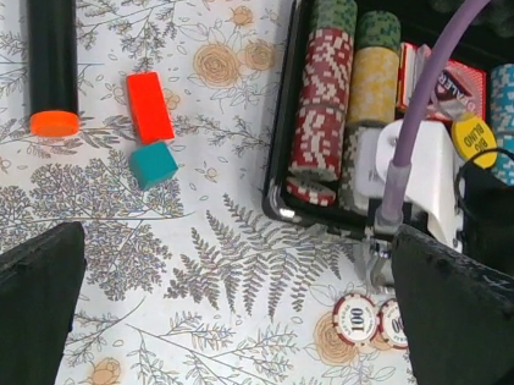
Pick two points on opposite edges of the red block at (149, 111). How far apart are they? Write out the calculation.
Real size ≈ 5.4 cm
Opposite edges: (140, 73), (157, 141)
Size in the image = sqrt((157 - 140)^2 + (141 - 73)^2) = 70 px
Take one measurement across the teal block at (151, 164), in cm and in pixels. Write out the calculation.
Real size ≈ 3.0 cm
Opposite edges: (133, 174), (171, 155)
Size in the image = sqrt((171 - 133)^2 + (174 - 155)^2) = 42 px
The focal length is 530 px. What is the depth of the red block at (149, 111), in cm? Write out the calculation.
Depth = focal length * real size / size in the image = 530 * 5.4 / 70 = 40.9 cm
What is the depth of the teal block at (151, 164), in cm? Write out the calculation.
Depth = focal length * real size / size in the image = 530 * 3.0 / 42 = 37.9 cm
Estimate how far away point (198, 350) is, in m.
0.370
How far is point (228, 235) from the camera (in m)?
0.401
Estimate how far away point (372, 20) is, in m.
0.448
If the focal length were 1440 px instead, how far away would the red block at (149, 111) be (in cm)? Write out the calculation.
Depth = focal length * real size / size in the image = 1440 * 5.4 / 70 = 111.1 cm
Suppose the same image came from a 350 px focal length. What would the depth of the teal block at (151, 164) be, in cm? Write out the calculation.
Depth = focal length * real size / size in the image = 350 * 3.0 / 42 = 25.0 cm
